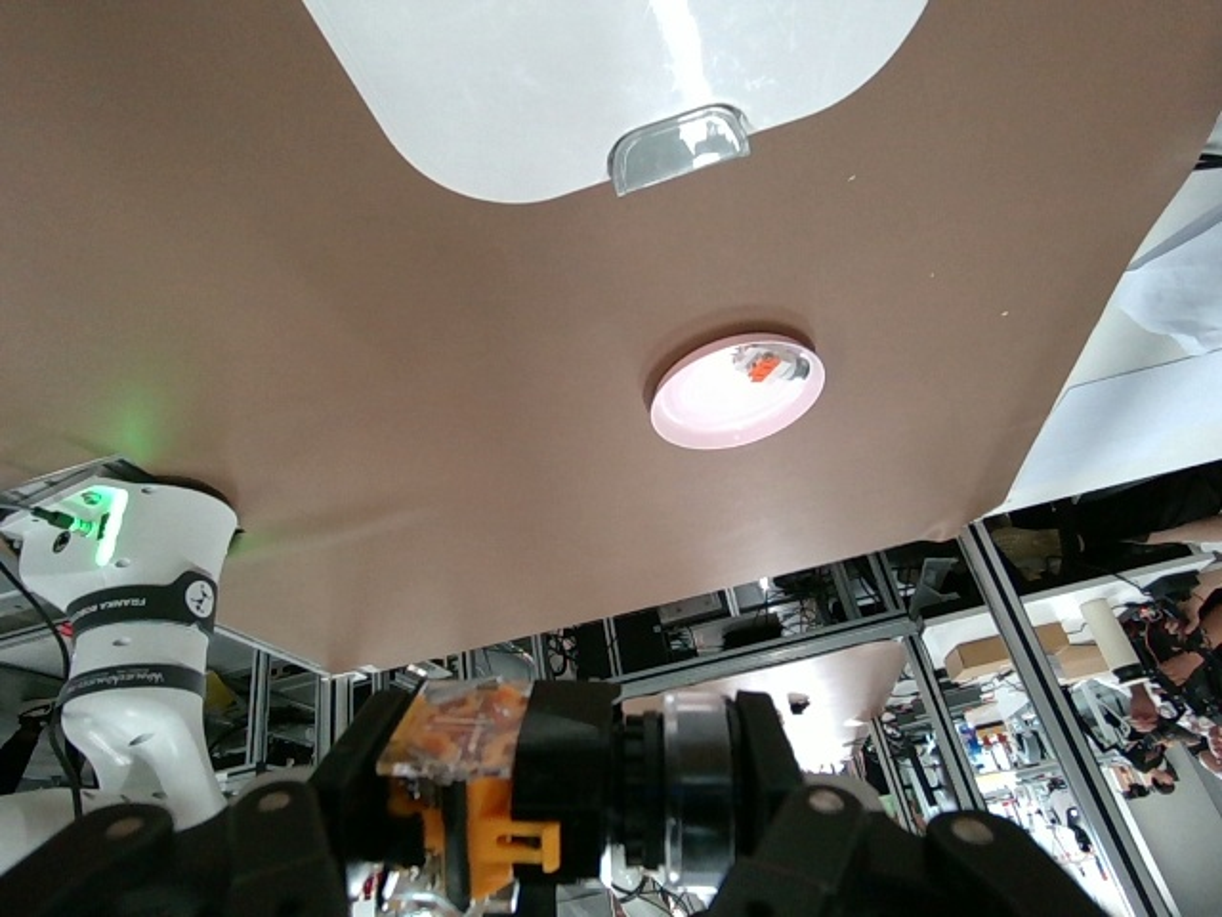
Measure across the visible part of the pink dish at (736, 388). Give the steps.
Actual size ~ 18.0 cm
Edge pixels: (652, 419), (820, 363)
Apparent size = sqrt((820 - 652)**2 + (419 - 363)**2) = 177 px
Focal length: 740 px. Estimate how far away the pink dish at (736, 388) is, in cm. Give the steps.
Distance = focal length * actual size / apparent size = 740 * 18.0 / 177 = 75.3 cm
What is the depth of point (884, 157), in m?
0.552
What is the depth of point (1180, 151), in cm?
60.0
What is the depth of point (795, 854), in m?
0.095
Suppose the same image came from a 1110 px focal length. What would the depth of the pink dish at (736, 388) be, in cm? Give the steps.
Distance = focal length * actual size / apparent size = 1110 * 18.0 / 177 = 112.9 cm
